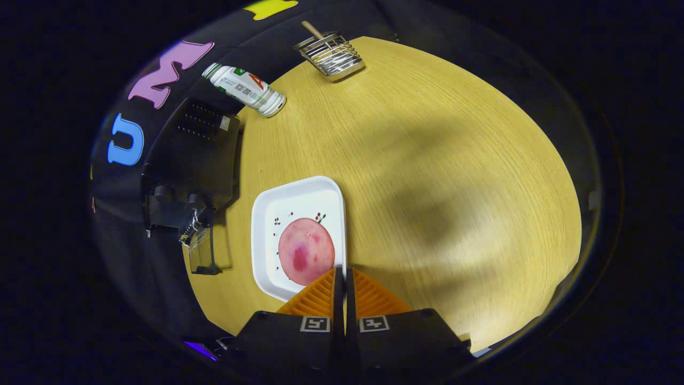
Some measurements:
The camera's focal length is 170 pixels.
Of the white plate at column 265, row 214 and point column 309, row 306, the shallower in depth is point column 309, row 306.
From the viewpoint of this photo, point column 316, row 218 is 190 mm away.
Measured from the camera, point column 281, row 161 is 248 mm away.
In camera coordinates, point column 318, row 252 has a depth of 175 mm.
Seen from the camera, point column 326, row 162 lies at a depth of 208 mm.
